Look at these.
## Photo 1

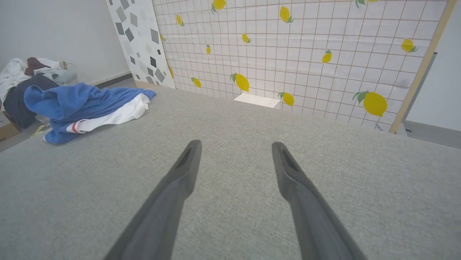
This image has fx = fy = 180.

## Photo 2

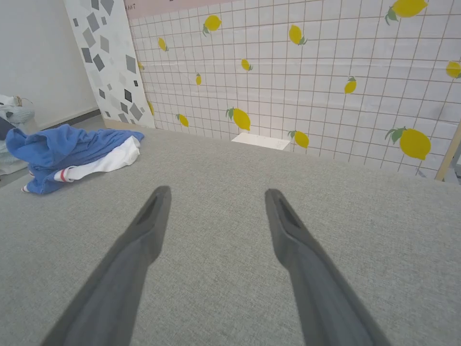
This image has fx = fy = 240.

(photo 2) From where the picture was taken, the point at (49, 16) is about fifty-nine inches away.
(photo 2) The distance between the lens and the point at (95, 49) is fifty inches.
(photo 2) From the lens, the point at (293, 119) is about thirty-five inches away.
